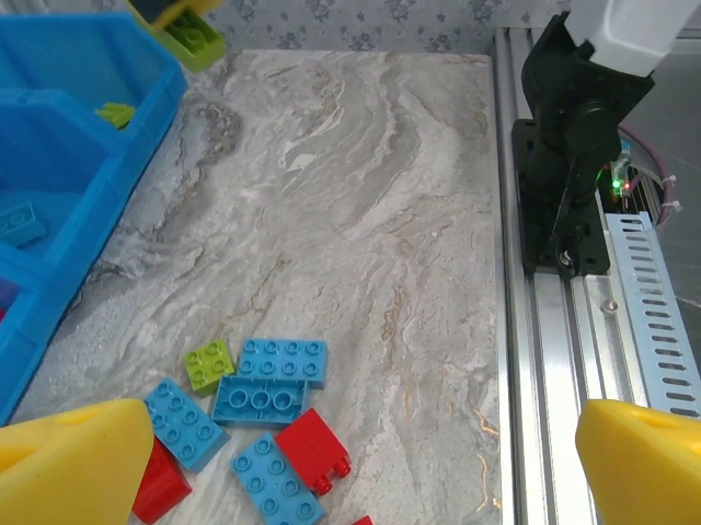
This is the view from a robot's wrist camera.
Question: How far away does the red neighbour at (x=308, y=442) sit from the point where this was shot, in cm?
Answer: Maybe 27.3 cm.

Question: Planning a pinch grasp on the red neighbour at (x=308, y=442): how wide is it, in cm?
Answer: Roughly 3.1 cm.

Question: Checking: how far is the blue brick at (x=271, y=481) from my camera right now, in cm?
Answer: Approximately 27.2 cm.

Question: If you measured straight from the red neighbour at (x=308, y=442) to the blue brick at (x=271, y=481) with a ruler, what would you get, in cm?
Answer: 3.5 cm or so.

